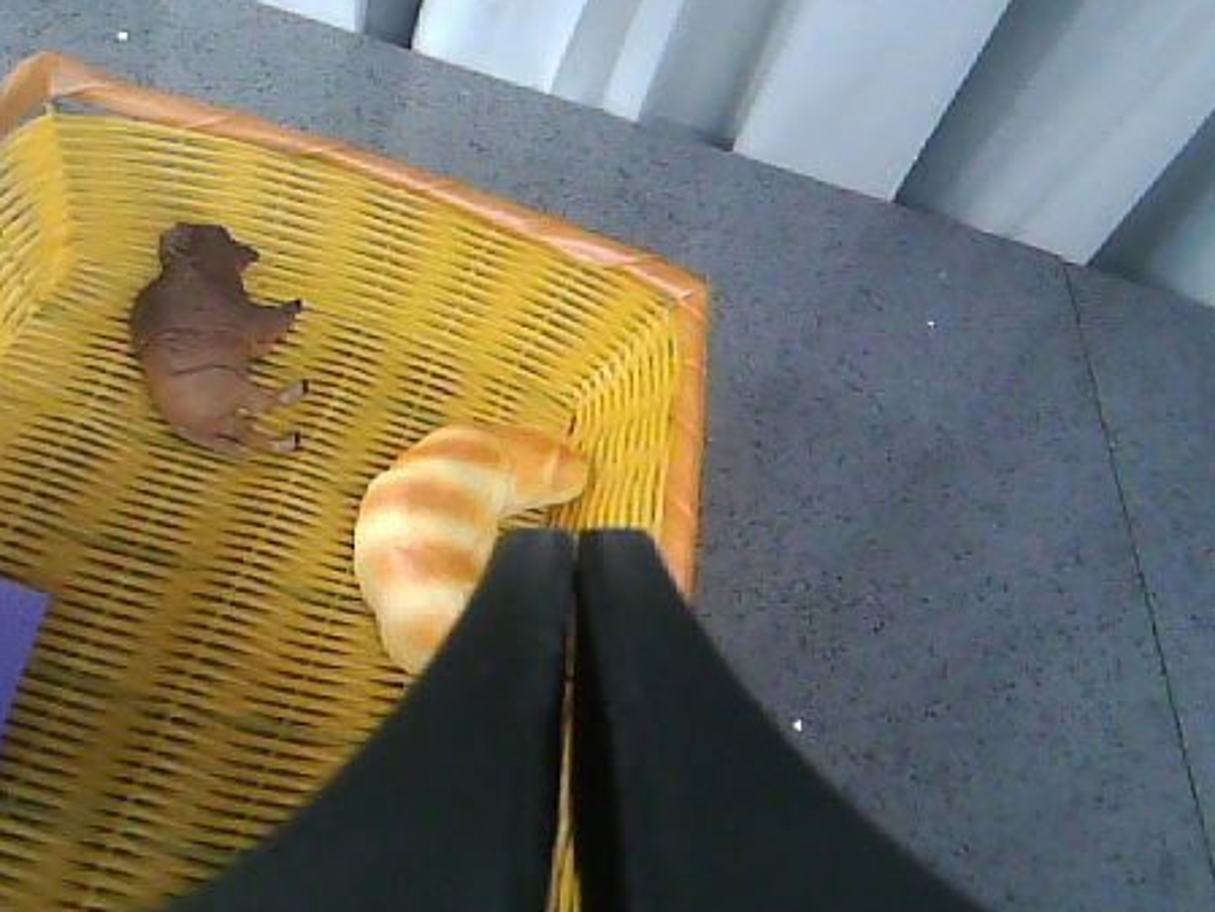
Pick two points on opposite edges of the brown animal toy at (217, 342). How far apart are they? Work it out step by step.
Real size ~ 8.8 cm
Edge pixels: (211, 226), (223, 453)
Size in the image = sqrt((223 - 211)**2 + (453 - 226)**2) = 227 px
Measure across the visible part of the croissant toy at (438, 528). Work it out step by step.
Real size ~ 9.2 cm
Edge pixels: (368, 605), (531, 428)
Size in the image = sqrt((531 - 368)**2 + (605 - 428)**2) = 241 px
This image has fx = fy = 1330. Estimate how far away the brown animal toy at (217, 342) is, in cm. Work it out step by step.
Distance = focal length * real size / size in the image = 1330 * 8.8 / 227 = 51.6 cm
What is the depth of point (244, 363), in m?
0.496
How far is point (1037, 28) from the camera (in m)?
0.671
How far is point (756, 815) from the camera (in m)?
0.071
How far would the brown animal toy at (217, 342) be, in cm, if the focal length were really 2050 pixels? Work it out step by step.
Distance = focal length * real size / size in the image = 2050 * 8.8 / 227 = 79.5 cm
